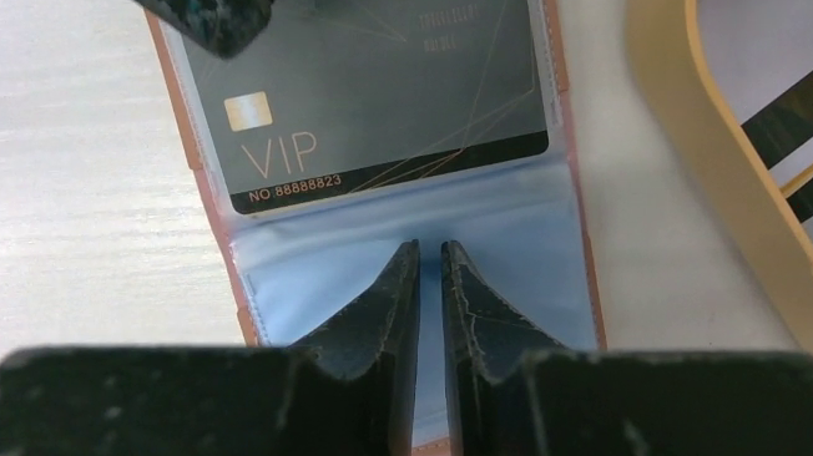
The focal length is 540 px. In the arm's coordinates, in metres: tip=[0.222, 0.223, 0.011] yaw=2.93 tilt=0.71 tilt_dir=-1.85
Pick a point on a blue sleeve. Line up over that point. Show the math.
Blue sleeve: at (520, 252)
Where the gripper would land: (428, 242)
Offset right in the image ≈ 0.026 m
Offset up in the image ≈ -0.001 m
Image right, in the arm's axes = (cos(yaw), sin(yaw)) = (cos(2.93), sin(2.93)) = (-0.978, 0.210)
Image up, in the arm's axes = (-sin(yaw), cos(yaw)) = (-0.210, -0.978)
Move = offset right · image right + offset up · image up = 0.026 · (-0.978, 0.210) + (-0.001) · (-0.210, -0.978) = (-0.025, 0.006) m
New position = tip + move = (0.222, 0.223) + (-0.025, 0.006) = (0.197, 0.229) m
Length of the move = √((-0.025)² + 0.006²) = 0.026 m
Lined up before moving (within 0.02 m)? 0.026 ≥ 0.02, so no
